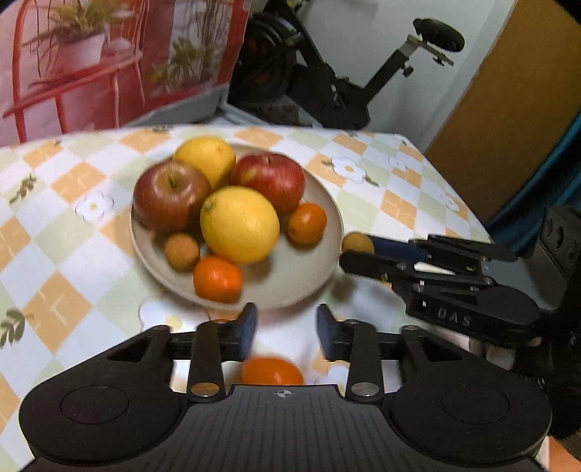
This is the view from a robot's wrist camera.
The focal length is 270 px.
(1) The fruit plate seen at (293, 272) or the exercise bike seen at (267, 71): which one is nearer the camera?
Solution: The fruit plate
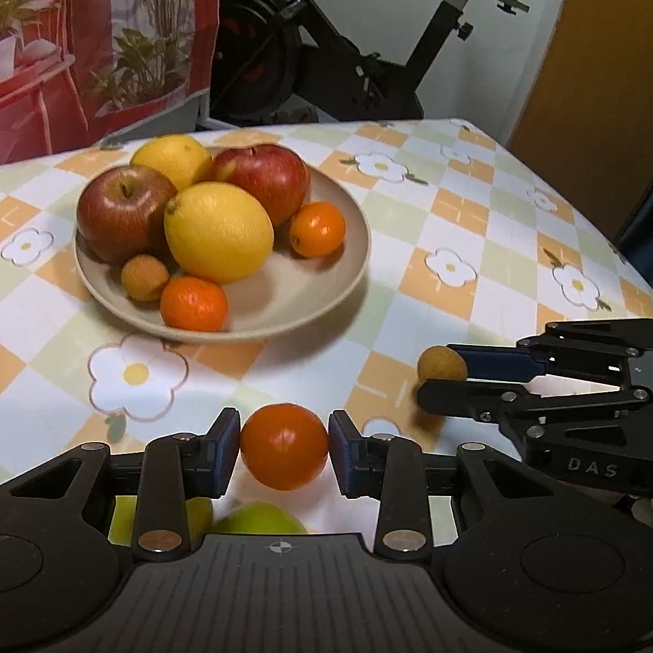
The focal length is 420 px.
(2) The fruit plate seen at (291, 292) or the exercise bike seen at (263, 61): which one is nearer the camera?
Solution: The fruit plate
